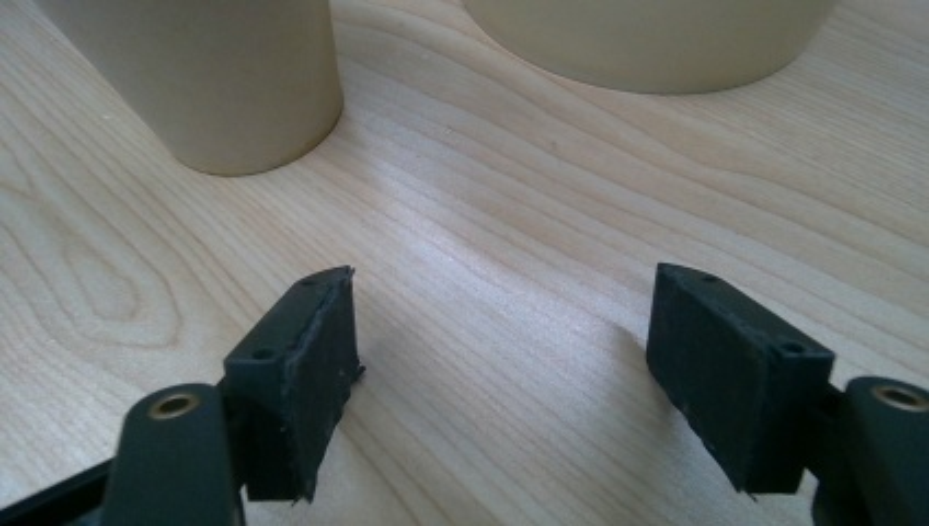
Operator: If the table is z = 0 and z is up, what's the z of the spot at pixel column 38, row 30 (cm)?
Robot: 0.0
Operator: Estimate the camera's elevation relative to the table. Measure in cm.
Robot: 10.1
